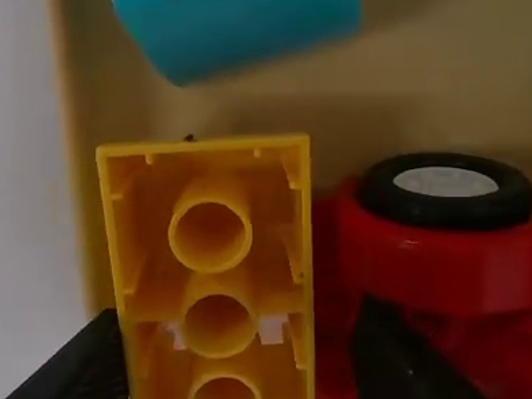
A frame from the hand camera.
For the shortest reach from an image edge to the red car, should the arm enter from the right or left edge? Right
Scanning the image from left to right, is the red car passed before the yellow block seen at (258, 287)? No
